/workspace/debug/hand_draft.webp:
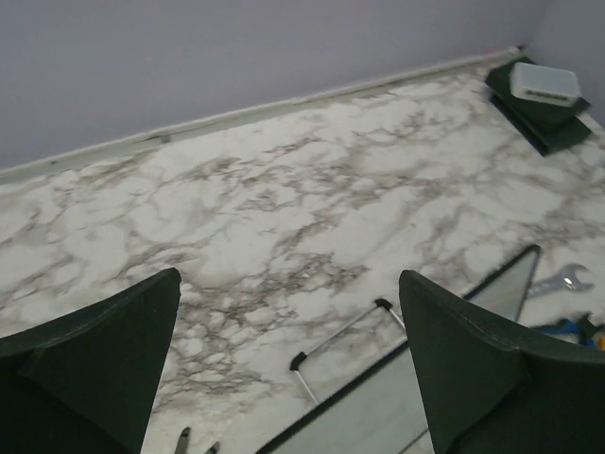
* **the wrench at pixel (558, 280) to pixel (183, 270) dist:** 53 cm.
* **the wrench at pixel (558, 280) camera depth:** 52 cm.
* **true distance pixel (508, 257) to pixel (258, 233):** 37 cm.
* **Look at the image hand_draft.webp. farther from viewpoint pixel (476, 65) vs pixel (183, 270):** Pixel (476, 65).
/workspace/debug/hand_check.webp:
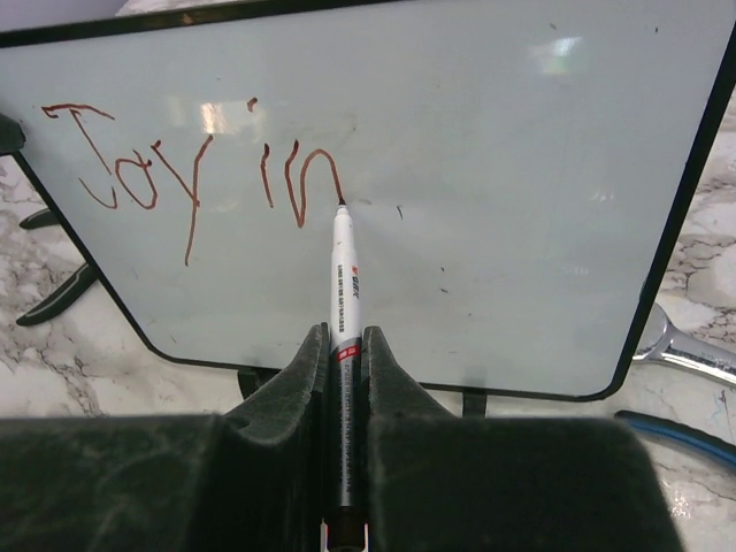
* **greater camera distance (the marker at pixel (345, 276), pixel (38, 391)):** Pixel (38, 391).
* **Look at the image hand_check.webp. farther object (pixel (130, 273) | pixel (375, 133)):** Pixel (130, 273).
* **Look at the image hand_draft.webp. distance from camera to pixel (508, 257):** 55 cm.
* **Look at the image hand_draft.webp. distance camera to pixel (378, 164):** 62 cm.
